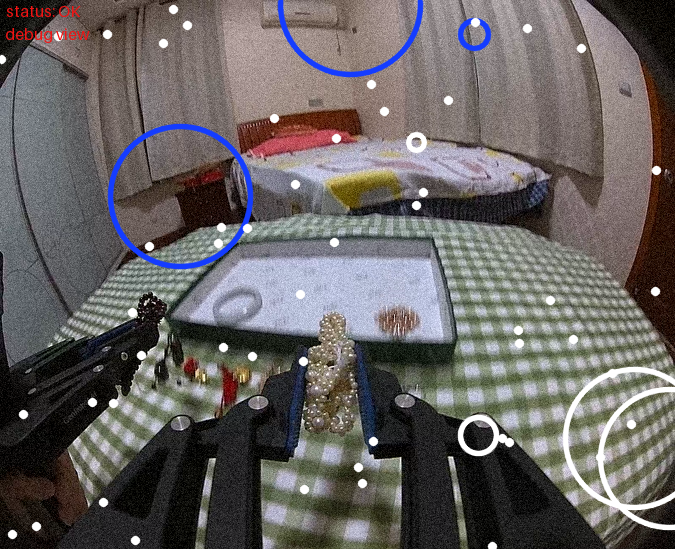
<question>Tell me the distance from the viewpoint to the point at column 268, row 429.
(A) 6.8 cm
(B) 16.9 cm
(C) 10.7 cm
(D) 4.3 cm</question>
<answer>(A)</answer>
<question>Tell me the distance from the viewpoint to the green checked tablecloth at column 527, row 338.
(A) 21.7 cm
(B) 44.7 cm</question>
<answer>(A)</answer>
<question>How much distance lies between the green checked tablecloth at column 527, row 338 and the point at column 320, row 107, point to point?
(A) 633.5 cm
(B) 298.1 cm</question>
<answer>(B)</answer>
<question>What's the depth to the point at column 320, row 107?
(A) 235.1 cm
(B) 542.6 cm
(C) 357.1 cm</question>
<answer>(A)</answer>
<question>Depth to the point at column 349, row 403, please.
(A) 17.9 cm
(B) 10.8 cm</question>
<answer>(B)</answer>
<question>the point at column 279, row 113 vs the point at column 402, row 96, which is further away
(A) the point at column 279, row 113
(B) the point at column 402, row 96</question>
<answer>(A)</answer>
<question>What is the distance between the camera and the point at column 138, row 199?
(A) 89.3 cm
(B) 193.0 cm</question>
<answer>(B)</answer>
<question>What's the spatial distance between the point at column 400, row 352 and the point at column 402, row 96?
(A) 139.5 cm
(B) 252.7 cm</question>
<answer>(B)</answer>
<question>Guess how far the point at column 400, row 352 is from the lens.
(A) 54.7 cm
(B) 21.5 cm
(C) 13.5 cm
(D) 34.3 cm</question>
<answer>(B)</answer>
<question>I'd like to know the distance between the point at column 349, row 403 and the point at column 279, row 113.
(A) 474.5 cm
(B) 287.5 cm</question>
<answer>(B)</answer>
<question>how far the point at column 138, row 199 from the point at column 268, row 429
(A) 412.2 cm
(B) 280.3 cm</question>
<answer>(B)</answer>
